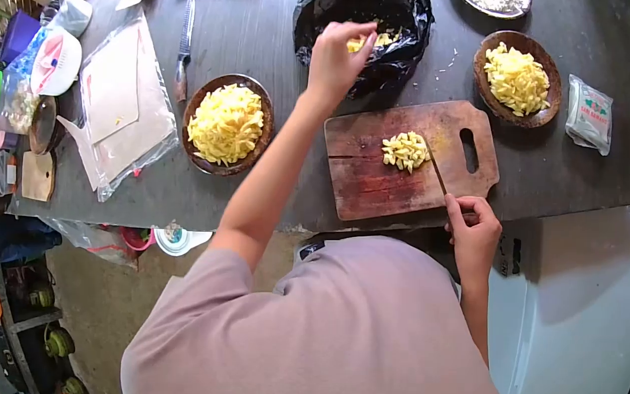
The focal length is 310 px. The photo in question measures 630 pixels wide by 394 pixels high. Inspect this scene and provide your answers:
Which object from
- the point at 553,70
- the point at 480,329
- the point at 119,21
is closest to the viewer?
the point at 480,329

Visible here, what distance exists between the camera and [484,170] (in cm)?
47.4

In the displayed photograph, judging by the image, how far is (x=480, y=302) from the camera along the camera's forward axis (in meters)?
0.383

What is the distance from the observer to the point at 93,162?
0.657 meters

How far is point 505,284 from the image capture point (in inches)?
28.28

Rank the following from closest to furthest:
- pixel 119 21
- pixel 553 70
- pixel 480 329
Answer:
pixel 480 329, pixel 553 70, pixel 119 21

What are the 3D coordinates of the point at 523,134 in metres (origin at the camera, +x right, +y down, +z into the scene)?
(0.391, -0.113, 0.474)

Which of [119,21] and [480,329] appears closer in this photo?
[480,329]

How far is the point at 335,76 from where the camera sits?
400 mm

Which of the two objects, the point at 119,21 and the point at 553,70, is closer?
the point at 553,70

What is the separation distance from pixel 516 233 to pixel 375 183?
47.1 cm

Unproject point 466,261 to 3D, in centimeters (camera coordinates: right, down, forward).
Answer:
(21.3, 9.5, 39.4)

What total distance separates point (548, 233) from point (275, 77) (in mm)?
674

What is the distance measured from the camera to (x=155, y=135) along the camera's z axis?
609mm

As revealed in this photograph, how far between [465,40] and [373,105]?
0.242 meters

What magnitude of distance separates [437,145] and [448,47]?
0.199 meters

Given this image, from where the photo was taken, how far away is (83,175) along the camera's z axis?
66.7 centimetres

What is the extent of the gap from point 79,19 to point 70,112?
0.327m

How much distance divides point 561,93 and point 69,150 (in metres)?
1.243

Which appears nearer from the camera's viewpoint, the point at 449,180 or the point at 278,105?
the point at 449,180

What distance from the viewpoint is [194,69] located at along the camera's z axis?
0.595 m

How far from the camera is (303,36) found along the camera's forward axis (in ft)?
1.647

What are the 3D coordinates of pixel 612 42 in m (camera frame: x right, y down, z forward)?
(0.750, -0.379, 0.422)
